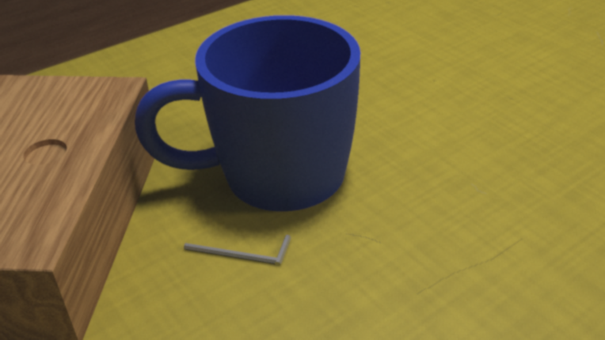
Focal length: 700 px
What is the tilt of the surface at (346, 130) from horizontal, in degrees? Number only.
85

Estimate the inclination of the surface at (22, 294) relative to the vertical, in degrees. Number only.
0

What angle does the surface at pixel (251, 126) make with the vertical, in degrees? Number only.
2

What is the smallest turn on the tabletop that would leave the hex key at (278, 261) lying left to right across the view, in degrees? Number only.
15

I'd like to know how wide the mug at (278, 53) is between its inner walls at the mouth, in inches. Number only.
3

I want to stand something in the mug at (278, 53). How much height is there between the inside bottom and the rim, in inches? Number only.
3

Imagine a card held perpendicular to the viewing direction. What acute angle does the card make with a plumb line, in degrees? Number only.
39

